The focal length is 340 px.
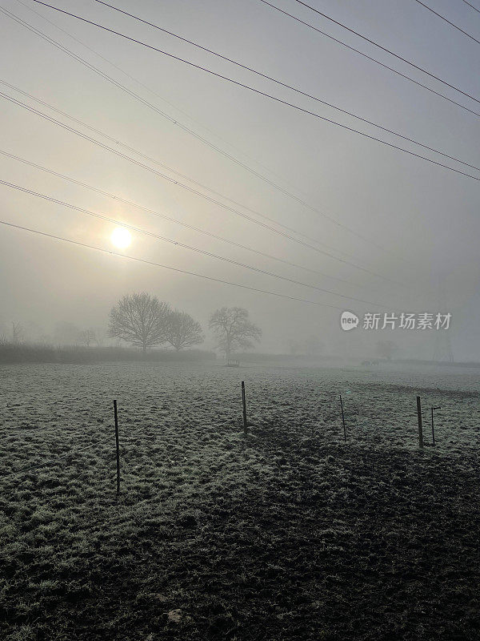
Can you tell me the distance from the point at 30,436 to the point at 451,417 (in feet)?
87.6

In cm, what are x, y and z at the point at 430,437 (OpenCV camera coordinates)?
(1104, 678, 1969)

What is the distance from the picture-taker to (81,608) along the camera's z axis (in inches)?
265

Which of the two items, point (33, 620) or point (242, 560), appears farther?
point (242, 560)

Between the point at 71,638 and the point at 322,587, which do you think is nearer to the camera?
the point at 71,638

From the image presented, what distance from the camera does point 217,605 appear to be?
271 inches

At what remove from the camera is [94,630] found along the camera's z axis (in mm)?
6238

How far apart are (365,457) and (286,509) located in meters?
6.86

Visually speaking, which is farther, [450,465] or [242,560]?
[450,465]

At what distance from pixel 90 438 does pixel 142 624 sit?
11.7 m

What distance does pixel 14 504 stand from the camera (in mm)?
10312

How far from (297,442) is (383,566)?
9.77 m

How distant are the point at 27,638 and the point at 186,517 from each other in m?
4.90

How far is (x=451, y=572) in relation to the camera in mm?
8102

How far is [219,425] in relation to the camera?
2036 centimetres

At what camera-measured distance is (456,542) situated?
9422mm

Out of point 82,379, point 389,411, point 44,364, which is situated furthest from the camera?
point 44,364

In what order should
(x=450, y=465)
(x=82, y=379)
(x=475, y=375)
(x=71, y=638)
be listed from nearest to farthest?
(x=71, y=638) → (x=450, y=465) → (x=82, y=379) → (x=475, y=375)

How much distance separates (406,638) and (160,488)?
27.8 feet

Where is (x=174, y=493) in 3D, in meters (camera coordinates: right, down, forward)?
(-2.32, 6.05, 11.94)

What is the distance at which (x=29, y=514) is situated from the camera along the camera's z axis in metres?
9.95

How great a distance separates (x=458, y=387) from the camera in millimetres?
43219

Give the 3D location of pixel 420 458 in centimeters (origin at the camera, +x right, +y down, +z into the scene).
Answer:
(861, 659, 1623)
